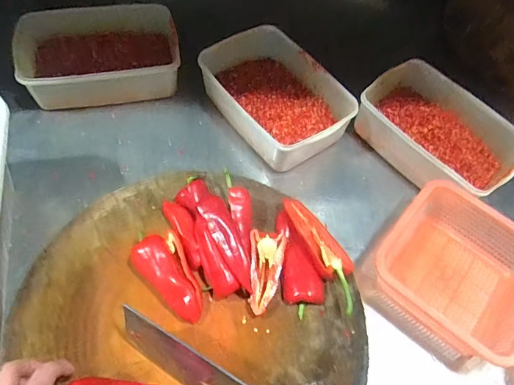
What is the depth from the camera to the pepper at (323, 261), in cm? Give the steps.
Edges: (283, 199), (352, 301)
True size across the line of sight: about 16.2 cm
Size in pixels = sqrt((352 - 283)^2 + (301 - 199)^2) = 123 px
Focal length: about 410 px
Depth = focal length * true size / size in pixels = 410 * 16.2 / 123 = 54.0 cm
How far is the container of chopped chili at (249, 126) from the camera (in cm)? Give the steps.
Edges: (221, 40), (328, 147)
True size across the line of sight: about 27.1 cm
Size in pixels = sqrt((328 - 221)^2 + (147 - 40)^2) = 151 px
Depth = focal length * true size / size in pixels = 410 * 27.1 / 151 = 73.6 cm
